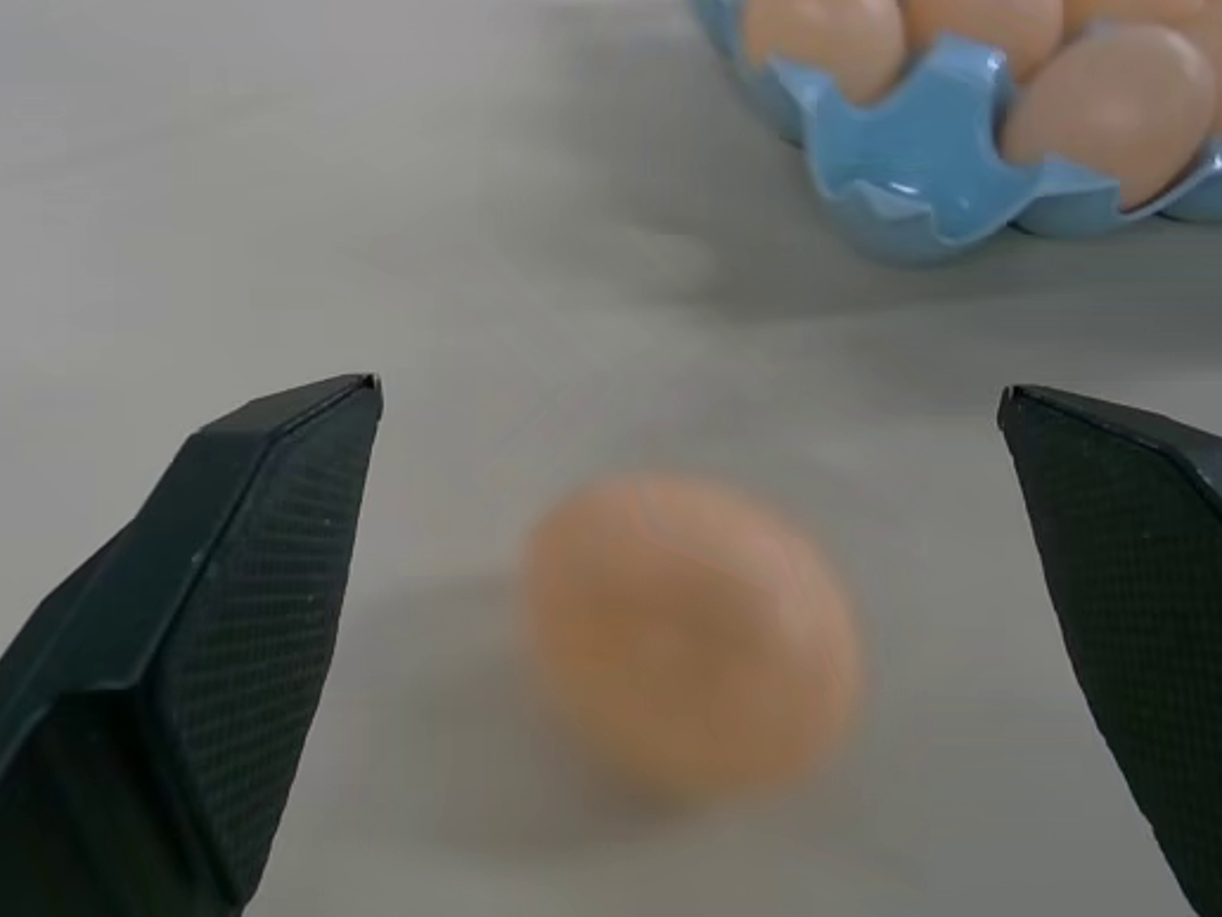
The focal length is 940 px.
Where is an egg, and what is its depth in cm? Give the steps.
Pixel: (687, 621)
Endpoints: (670, 475), (713, 797)
Apparent size = √((713 - 670)² + (797 - 475)²) = 325 px
True size ≈ 4.4 cm
Distance = focal length · true size / apparent size = 940 · 4.4 / 325 = 12.7 cm
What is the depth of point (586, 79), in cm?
26.7
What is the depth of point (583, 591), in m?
0.126
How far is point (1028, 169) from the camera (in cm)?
21.2
